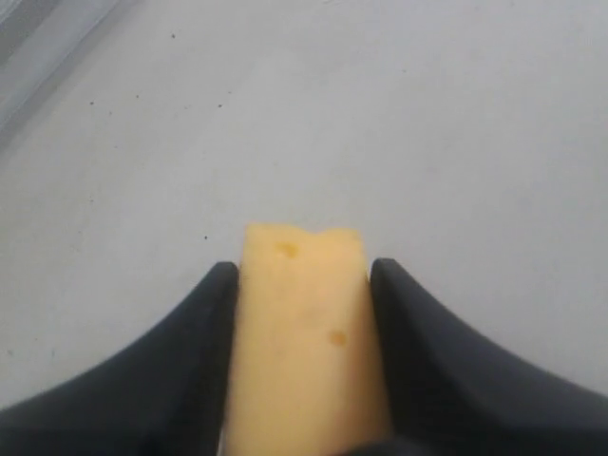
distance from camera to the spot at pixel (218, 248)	28.5 cm
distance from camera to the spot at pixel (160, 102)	31.7 cm
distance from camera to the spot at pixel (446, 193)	27.1 cm
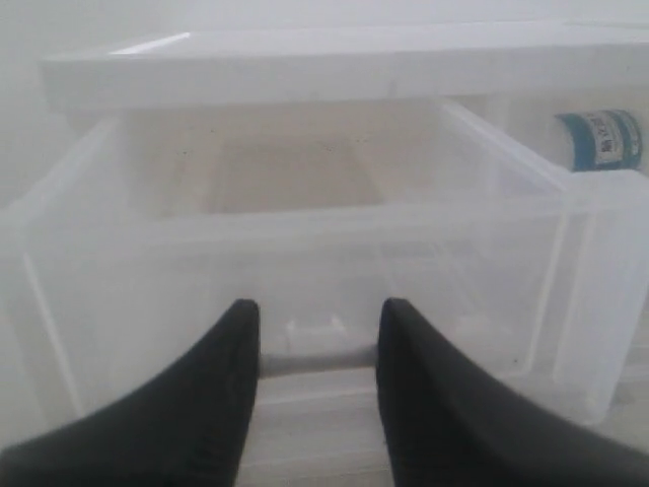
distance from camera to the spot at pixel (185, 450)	7.3 cm
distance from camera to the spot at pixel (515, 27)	36.6 cm
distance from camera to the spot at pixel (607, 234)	25.0 cm
